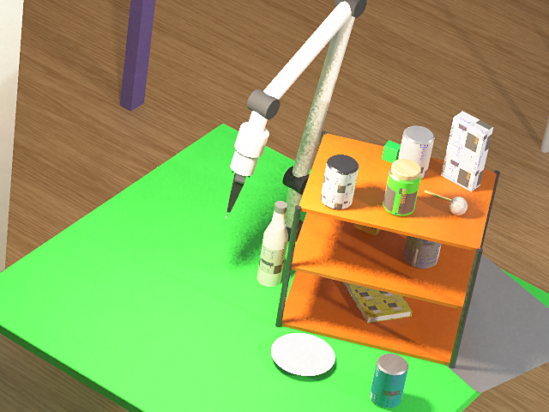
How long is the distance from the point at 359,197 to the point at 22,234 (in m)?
1.59

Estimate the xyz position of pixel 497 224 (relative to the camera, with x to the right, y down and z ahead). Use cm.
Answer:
(69.1, 5.7, 663.8)

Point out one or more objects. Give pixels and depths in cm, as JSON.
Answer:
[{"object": "can", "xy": [389, 380], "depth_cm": 491.4}, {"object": "jar", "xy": [402, 187], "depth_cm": 491.0}]

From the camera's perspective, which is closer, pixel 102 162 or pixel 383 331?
pixel 383 331

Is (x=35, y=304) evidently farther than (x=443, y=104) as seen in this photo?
No

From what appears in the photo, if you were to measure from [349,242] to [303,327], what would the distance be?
232 mm

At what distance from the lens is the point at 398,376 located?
16.105 ft

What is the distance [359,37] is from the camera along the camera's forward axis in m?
7.41

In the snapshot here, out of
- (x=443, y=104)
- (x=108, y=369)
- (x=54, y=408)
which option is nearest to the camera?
(x=108, y=369)

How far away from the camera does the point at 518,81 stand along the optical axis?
23.987 feet

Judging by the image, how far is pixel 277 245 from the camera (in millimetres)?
5195

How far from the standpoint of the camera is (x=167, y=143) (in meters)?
6.75

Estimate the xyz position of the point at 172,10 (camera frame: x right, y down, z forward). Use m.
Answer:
(-0.350, -0.672, 7.389)

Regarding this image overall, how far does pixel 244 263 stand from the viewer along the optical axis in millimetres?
5335

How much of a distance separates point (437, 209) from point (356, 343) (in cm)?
39.4

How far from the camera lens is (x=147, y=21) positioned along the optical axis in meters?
6.70

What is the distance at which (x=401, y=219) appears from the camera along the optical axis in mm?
4958

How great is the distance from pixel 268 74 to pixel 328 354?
222.2cm
